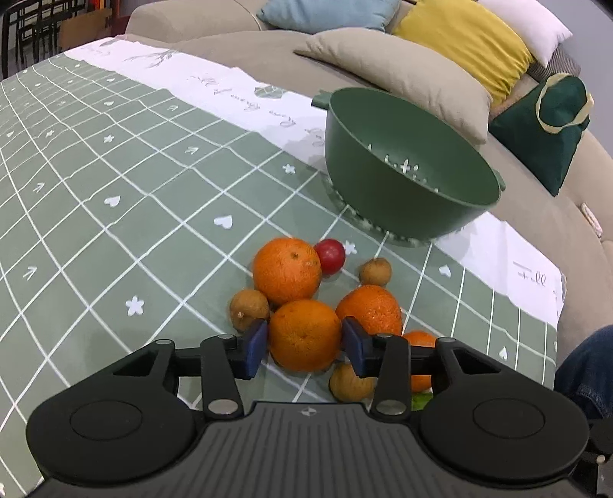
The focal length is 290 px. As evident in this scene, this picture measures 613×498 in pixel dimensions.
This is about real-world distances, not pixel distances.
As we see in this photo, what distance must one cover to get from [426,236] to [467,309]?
3.27 inches

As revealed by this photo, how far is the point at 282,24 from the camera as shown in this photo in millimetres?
730

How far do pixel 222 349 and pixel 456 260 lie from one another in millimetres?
265

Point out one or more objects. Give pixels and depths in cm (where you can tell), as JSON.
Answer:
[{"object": "green colander", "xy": [406, 192], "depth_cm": 20.0}, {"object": "dark green bag", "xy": [544, 130]}]

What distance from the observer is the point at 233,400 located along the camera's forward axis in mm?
62

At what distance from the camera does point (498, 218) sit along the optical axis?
1.204 ft

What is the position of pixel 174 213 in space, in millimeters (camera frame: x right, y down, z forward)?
(-109, -35, 214)

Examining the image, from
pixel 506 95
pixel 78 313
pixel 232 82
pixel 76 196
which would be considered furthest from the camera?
pixel 506 95

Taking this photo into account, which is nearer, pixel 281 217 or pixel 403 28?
pixel 281 217

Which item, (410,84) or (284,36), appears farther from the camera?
(284,36)

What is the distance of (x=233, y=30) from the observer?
0.642m

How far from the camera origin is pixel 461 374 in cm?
6.8

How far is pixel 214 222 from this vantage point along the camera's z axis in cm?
22.0

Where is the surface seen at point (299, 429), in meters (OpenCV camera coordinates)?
(-0.002, 0.036, 0.051)

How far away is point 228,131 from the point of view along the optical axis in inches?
11.72

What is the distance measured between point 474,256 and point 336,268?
0.190m

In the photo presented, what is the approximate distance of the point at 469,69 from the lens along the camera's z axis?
0.622m

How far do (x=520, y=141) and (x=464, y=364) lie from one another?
745 millimetres
